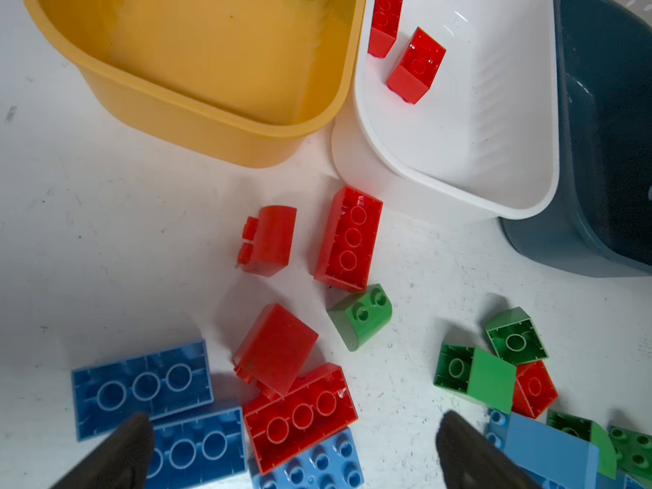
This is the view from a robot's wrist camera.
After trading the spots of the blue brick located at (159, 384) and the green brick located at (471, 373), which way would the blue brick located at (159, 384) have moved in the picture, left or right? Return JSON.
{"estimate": "right"}
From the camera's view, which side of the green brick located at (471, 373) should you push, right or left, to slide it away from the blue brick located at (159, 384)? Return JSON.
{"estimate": "left"}
